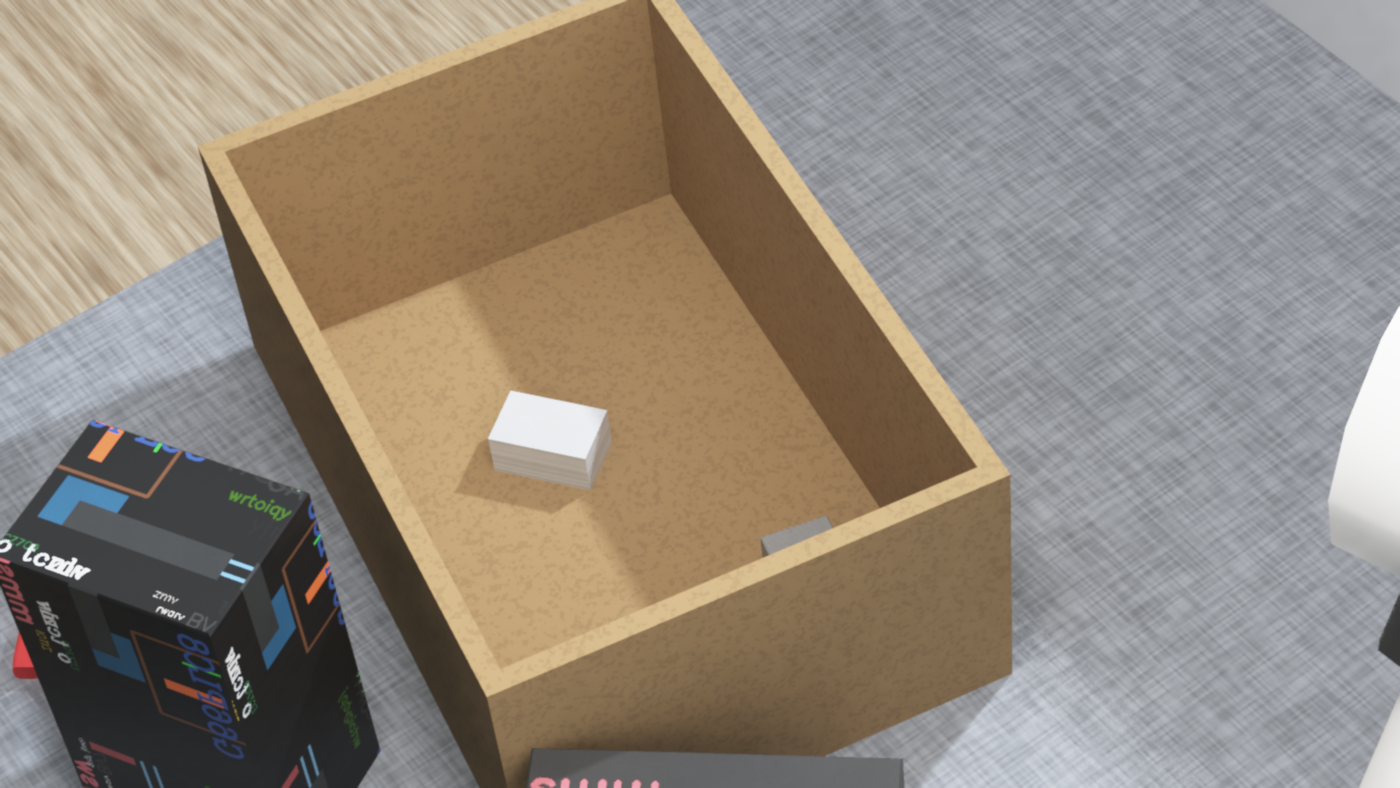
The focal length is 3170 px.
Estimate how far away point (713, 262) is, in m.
1.349
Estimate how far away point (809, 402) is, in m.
1.294
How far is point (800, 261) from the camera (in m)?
1.227
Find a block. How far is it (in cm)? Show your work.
Pixel: (550, 440)
Edge pixels: (493, 428), (606, 451)
Apparent size = sqrt((606 - 493)**2 + (451 - 428)**2) = 115 px
Actual size ~ 4.6 cm
Distance = focal length * actual size / apparent size = 3170 * 4.6 / 115 = 126.8 cm
